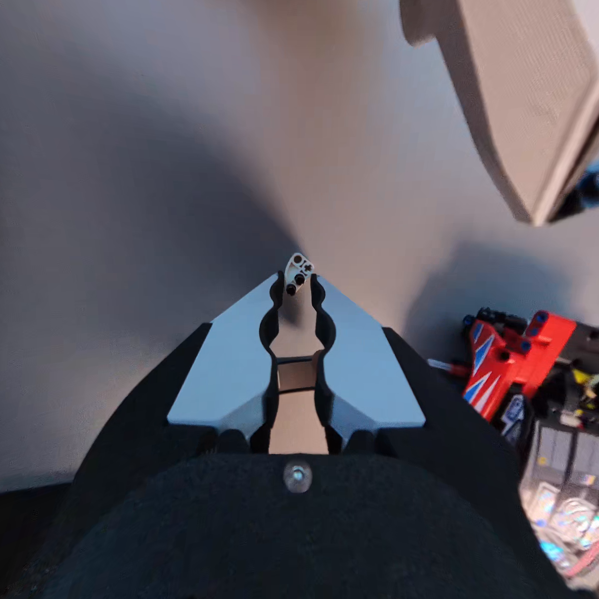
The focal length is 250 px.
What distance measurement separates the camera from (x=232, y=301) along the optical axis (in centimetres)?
16.1

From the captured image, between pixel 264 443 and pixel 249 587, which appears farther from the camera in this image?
pixel 264 443

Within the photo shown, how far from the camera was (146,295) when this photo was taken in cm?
15.6

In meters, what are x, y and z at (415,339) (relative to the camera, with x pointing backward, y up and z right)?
(-0.175, -0.028, 0.081)

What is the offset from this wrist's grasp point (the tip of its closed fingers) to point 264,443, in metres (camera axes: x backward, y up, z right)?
(-0.036, -0.122, -0.027)

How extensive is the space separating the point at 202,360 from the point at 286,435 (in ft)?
0.46

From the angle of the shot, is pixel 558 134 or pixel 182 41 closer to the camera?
pixel 558 134

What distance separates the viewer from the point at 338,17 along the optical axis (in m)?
0.13

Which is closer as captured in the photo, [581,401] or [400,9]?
[400,9]

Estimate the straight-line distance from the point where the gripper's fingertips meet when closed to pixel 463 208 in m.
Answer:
0.11

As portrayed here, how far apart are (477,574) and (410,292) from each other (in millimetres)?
143

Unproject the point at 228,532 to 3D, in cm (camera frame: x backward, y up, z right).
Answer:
(-4.2, -3.9, -1.2)

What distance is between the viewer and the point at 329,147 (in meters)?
0.14

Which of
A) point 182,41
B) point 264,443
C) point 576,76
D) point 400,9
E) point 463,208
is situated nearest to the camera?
point 576,76

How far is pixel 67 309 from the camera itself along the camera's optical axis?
0.16 meters

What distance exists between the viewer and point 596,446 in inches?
5.02

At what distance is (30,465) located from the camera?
0.18m

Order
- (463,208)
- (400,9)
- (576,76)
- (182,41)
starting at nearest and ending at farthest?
(576,76) < (400,9) < (182,41) < (463,208)

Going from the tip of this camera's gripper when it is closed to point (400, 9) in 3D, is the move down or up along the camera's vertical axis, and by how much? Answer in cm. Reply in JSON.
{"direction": "up", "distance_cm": 6.9}

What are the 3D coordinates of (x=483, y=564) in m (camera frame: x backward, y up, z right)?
(-0.039, -0.042, 0.029)

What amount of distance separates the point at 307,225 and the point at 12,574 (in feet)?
1.06

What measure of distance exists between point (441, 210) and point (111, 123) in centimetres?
19.1

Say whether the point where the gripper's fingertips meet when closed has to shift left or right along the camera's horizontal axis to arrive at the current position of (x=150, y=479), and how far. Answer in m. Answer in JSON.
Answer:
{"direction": "left", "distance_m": 0.031}

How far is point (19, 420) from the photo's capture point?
6.78 inches

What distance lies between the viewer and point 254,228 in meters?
0.15

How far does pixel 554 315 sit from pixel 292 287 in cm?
13.3

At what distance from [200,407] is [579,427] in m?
0.18
